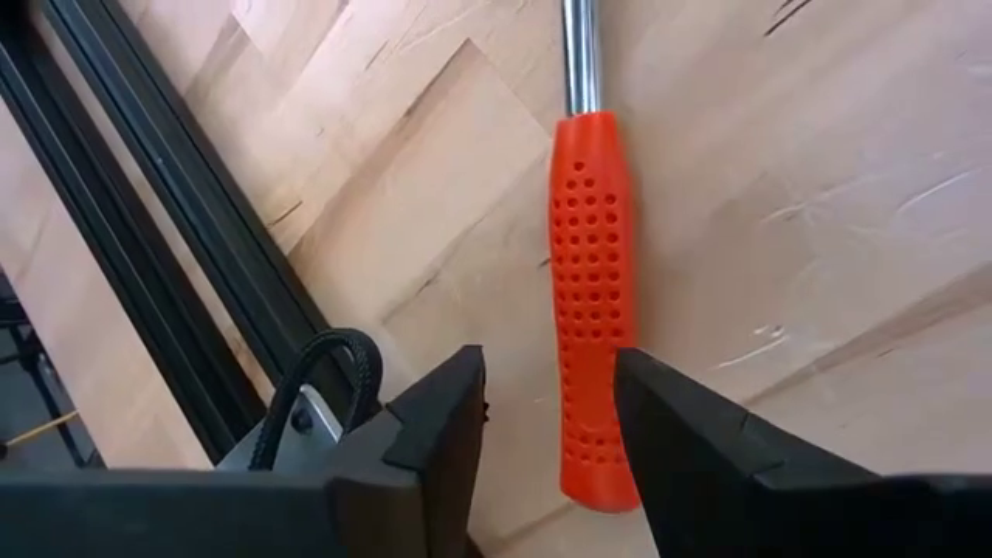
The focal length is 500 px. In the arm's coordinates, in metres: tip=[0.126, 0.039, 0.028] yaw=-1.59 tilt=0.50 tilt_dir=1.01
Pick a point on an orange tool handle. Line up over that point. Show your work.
Orange tool handle: at (597, 295)
Spot straight below the gripper: (580, 347)
Error right in the image ≈ 0.004 m
Error up in the image ≈ 0.014 m
Image right, in the arm's axes = (cos(yaw), sin(yaw)) = (cos(-1.59), sin(-1.59)) = (-0.019, -1.000)
Image up, in the arm's axes = (-sin(yaw), cos(yaw)) = (1.000, -0.019)
Move = error right · image right + error up · image up = 0.004 · (-0.019, -1.000) + 0.014 · (1.000, -0.019) = (0.014, -0.004) m
New position = tip + move = (0.126, 0.039) + (0.014, -0.004) = (0.140, 0.035) m
Length of the move = √(0.014² + (-0.004)²) = 0.015 m
Lined up before moving (within 0.02 m)? 0.015 < 0.02, so yes
